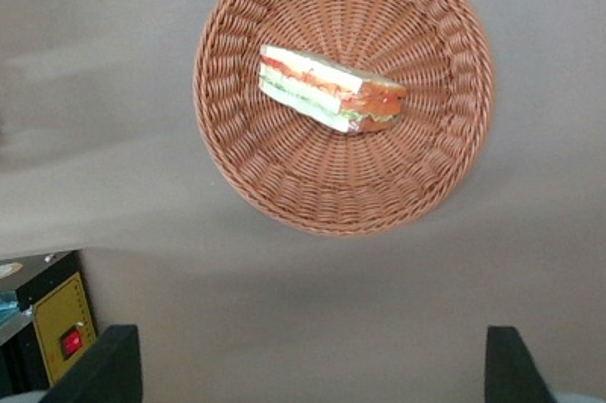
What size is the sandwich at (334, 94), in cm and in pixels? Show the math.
True size ~ 14.8 cm
Edges: (260, 69), (399, 117)
Apparent size = sqrt((399 - 260)**2 + (117 - 69)**2) = 147 px
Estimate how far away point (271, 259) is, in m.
0.660
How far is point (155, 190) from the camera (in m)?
0.651
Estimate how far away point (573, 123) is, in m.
0.622
